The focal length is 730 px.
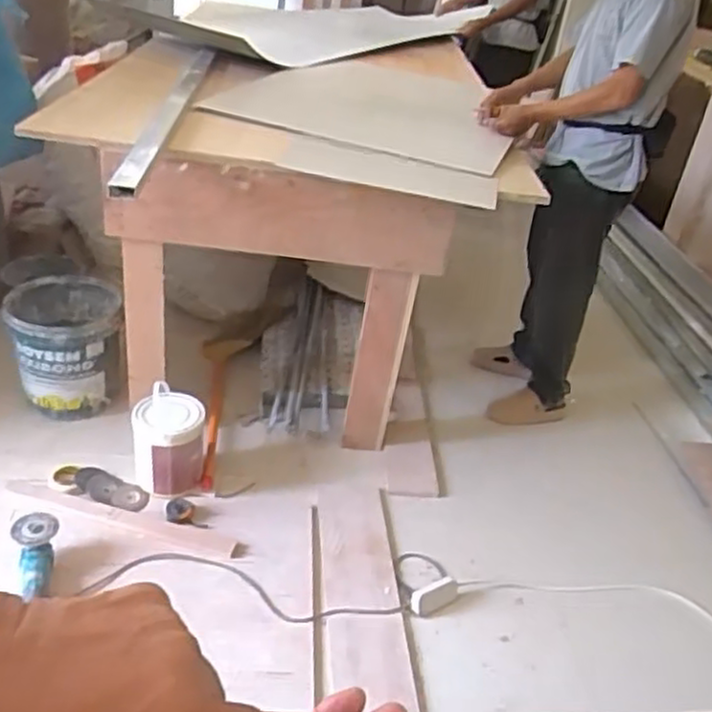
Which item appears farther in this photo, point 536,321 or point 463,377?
point 463,377

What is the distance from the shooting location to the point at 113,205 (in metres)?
1.751

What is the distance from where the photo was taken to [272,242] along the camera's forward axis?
1.809m

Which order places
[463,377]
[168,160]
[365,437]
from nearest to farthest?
1. [168,160]
2. [365,437]
3. [463,377]

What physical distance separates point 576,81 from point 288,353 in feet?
4.143

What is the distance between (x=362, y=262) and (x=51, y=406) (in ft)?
3.354

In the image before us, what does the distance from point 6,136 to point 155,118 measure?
0.703 m

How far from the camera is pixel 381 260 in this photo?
1.850 metres

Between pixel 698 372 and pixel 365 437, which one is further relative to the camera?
pixel 698 372

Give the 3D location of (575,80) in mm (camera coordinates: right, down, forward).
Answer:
(604, -760, 2006)

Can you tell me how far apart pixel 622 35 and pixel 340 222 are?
87.1 cm

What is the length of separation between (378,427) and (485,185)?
792mm

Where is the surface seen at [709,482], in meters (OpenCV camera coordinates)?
(1.072, 0.384, 2.204)

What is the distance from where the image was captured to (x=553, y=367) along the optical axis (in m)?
2.356

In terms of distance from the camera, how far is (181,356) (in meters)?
2.437

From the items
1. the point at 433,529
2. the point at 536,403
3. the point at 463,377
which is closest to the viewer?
the point at 433,529

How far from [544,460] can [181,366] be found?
4.033 feet

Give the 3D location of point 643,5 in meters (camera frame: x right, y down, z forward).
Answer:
(0.713, -0.870, 1.808)

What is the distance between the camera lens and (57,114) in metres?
1.733

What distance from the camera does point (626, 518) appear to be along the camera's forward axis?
2.163 m

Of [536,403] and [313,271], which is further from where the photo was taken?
[313,271]

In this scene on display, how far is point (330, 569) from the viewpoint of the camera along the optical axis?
1.765 meters

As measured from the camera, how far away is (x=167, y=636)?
0.295 meters
